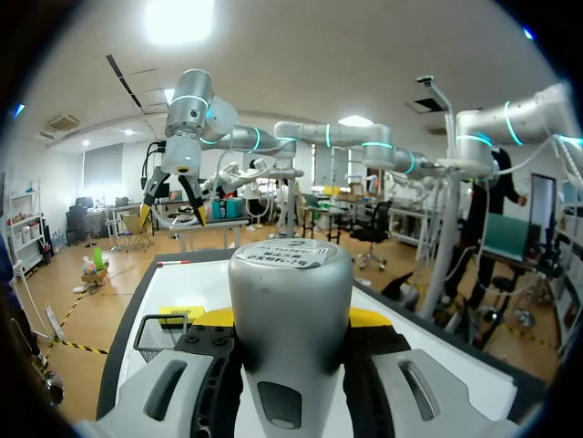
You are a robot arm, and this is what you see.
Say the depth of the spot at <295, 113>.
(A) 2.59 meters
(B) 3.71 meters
(B) 3.71 meters
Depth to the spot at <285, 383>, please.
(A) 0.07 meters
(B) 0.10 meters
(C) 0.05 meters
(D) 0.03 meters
(A) 0.07 meters
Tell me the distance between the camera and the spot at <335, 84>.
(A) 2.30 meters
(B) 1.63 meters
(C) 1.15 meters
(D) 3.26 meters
(A) 2.30 meters
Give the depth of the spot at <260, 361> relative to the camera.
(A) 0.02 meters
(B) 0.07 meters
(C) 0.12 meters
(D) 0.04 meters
(B) 0.07 meters
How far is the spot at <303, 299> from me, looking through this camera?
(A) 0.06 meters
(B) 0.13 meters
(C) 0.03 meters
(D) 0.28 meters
(A) 0.06 meters
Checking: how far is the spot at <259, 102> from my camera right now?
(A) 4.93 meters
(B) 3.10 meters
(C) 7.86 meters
(B) 3.10 meters
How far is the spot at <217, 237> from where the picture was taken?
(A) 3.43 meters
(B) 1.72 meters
(A) 3.43 meters
